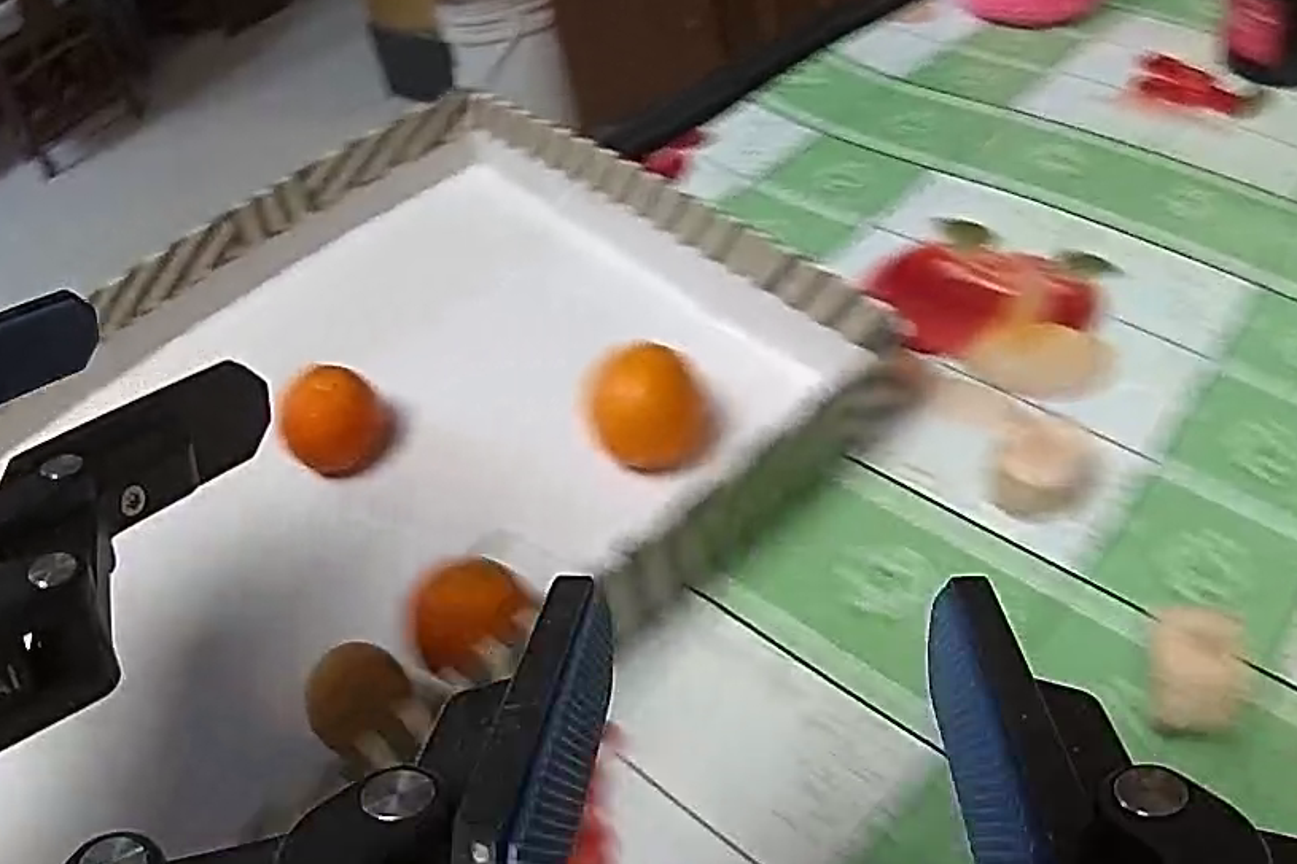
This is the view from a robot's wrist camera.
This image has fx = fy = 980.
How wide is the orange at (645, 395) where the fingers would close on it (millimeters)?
31 mm
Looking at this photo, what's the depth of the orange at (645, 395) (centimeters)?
25.7 cm
